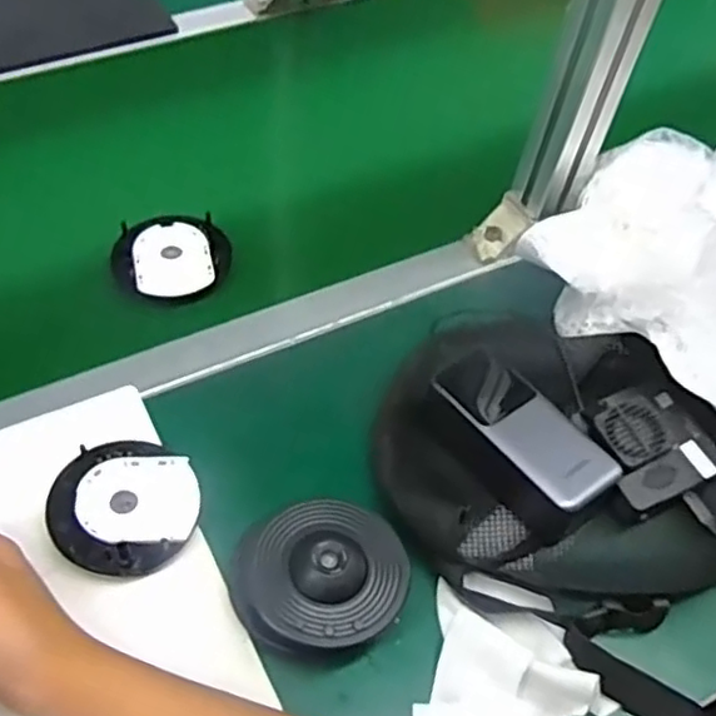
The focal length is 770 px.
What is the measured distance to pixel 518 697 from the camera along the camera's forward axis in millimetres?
432

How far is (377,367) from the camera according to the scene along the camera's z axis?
2.106 ft

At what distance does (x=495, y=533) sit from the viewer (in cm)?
49.7

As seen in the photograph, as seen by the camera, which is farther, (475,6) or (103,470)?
(475,6)

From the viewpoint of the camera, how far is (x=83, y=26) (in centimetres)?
86.4

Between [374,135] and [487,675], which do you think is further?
[374,135]

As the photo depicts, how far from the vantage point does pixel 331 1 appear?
910mm

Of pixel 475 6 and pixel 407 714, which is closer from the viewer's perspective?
pixel 407 714

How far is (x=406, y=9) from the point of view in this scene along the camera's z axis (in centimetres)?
92.5

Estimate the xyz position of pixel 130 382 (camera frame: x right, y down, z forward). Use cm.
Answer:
(-16.5, 1.8, 54.5)

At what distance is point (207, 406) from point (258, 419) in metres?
0.038

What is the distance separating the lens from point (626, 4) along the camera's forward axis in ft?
1.704

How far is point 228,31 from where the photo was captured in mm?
877

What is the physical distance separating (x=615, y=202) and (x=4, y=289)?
688 mm

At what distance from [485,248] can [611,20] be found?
0.188 metres

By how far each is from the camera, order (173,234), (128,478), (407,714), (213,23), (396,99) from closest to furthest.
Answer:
1. (407,714)
2. (128,478)
3. (173,234)
4. (213,23)
5. (396,99)

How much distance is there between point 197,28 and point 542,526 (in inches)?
25.54

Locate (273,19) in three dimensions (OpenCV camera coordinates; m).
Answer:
(-0.096, -0.370, 0.878)

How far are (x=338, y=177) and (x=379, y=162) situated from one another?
0.178ft

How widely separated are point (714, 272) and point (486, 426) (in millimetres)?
162

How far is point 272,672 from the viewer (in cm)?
42.8

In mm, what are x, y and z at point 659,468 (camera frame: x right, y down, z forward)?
(189, 72, 503)

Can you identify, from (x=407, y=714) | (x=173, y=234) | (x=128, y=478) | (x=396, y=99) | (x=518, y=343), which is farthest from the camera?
(x=396, y=99)
